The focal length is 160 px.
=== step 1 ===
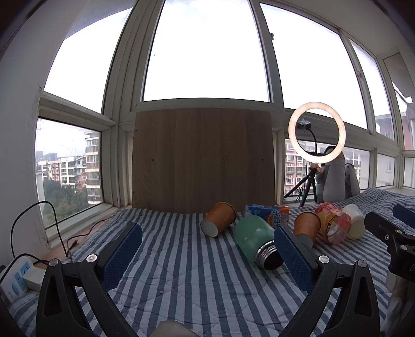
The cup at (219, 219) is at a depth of 0.38 metres.
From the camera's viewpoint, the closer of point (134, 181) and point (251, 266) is point (251, 266).
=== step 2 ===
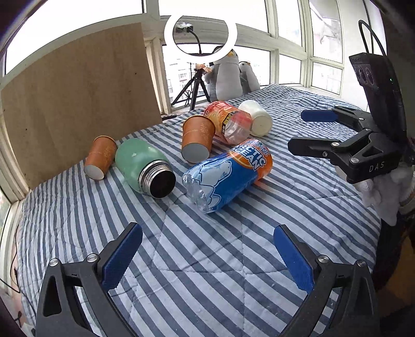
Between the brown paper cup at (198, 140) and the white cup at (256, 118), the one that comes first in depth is the brown paper cup.
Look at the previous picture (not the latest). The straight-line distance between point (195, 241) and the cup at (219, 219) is 0.08 metres.
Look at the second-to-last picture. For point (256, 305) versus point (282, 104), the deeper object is point (282, 104).
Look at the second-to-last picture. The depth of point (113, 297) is 0.15 metres.
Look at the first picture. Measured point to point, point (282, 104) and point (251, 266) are 0.67 metres apart.
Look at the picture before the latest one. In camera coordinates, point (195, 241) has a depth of 0.36 metres.
